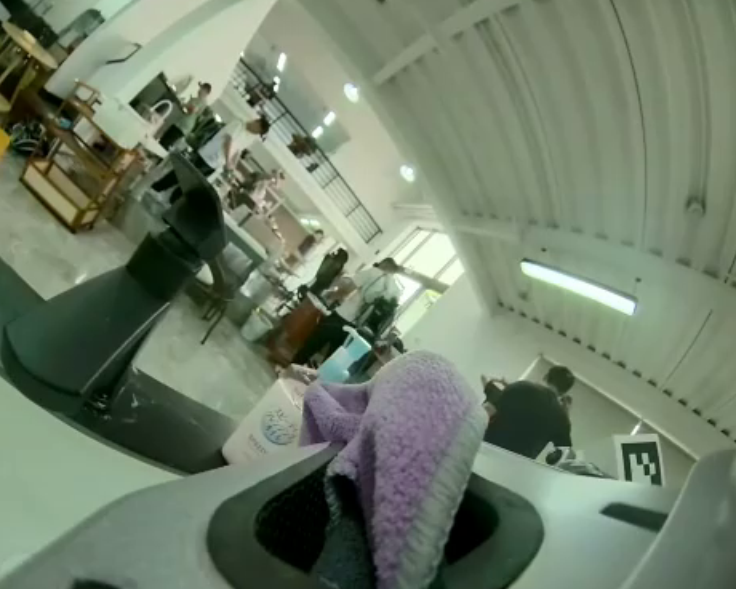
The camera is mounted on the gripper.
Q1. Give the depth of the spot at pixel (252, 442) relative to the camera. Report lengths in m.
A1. 0.196 meters

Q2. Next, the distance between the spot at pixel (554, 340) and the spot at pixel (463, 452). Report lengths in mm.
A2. 4308 millimeters

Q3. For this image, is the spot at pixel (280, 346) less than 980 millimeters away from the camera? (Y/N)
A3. N

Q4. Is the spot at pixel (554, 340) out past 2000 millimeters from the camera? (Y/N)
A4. Y

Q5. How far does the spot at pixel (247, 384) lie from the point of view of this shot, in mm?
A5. 1636 millimeters

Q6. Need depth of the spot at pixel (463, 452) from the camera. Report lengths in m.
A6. 0.067 meters

